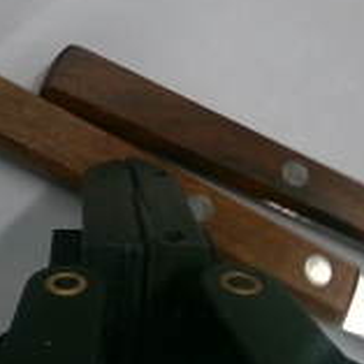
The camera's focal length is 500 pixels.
Question: Camera-to-spot at (270, 135) range? Answer in a sentence.
Answer: That's 13 cm.

Question: depth of the spot at (313, 300)
Tell me briefly.
Answer: 11 cm from the camera.

Question: how far apart the fork at (52, 128) and the spot at (202, 170)
Answer in a sentence.
Answer: It's about 4 cm.

Question: Give me the depth of the fork at (52, 128). Tell me briefly.
Answer: Close to 11 cm.

Question: Compute the depth of the spot at (24, 96) in camera coordinates. Answer in a sentence.
Answer: The spot at (24, 96) sits about 11 cm away.

